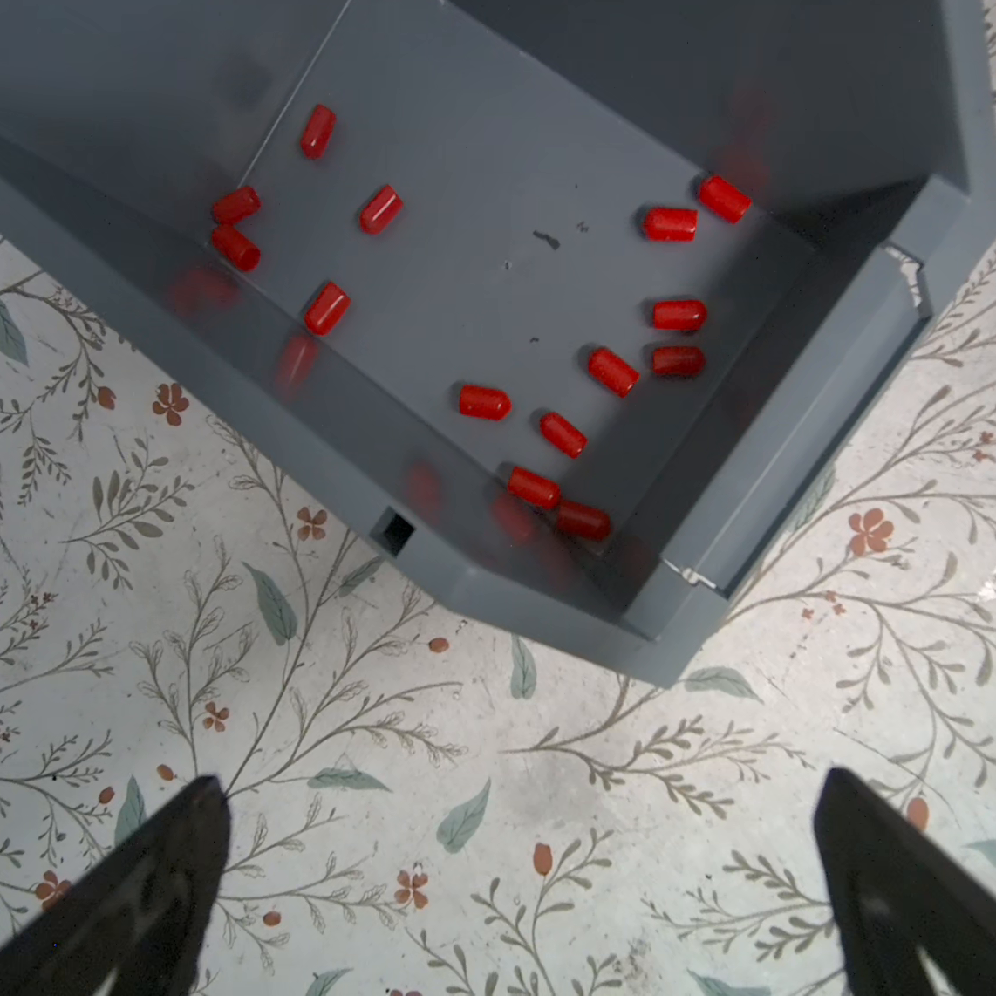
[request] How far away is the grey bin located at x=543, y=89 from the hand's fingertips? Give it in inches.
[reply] 8.9 in
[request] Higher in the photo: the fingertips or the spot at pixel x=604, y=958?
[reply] the fingertips
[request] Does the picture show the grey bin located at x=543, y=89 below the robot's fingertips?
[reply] no
